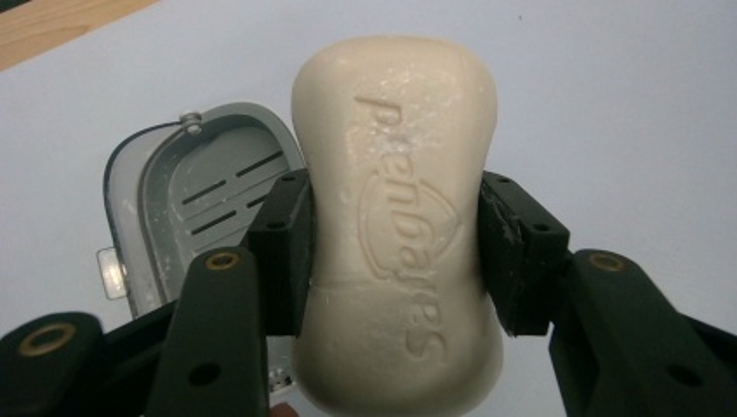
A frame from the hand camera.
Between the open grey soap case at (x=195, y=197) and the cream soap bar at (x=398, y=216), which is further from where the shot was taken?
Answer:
The open grey soap case
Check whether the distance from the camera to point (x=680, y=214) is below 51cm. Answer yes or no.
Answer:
Yes
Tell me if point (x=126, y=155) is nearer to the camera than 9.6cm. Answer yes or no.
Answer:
No
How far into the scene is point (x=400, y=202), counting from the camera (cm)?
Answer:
Approx. 7.6cm
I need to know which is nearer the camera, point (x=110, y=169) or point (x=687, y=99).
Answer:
Point (x=110, y=169)
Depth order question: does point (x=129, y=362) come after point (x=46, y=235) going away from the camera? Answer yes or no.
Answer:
No
